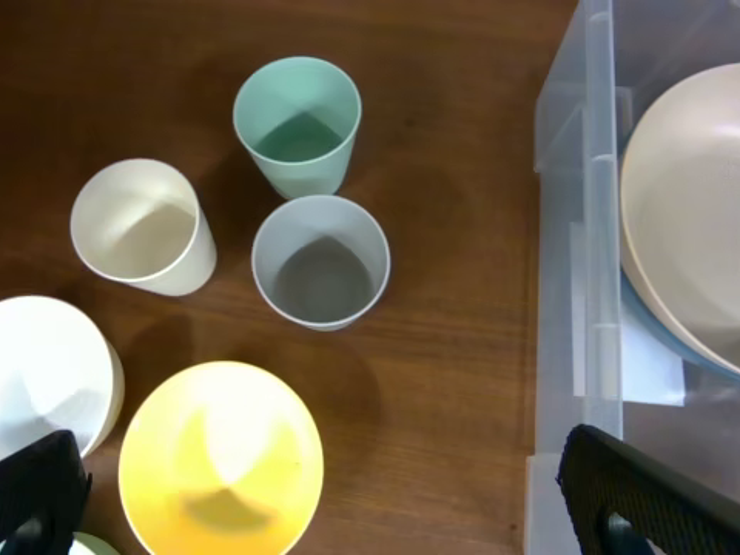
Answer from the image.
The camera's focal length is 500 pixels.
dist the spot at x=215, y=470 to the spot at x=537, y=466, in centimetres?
21.0 centimetres
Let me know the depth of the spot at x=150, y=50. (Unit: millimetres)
413 millimetres
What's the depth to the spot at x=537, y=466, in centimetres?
33.2 centimetres
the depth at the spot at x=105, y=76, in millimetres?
405 millimetres
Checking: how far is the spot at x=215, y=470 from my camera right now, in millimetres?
323 millimetres
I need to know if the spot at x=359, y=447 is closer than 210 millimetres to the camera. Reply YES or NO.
NO
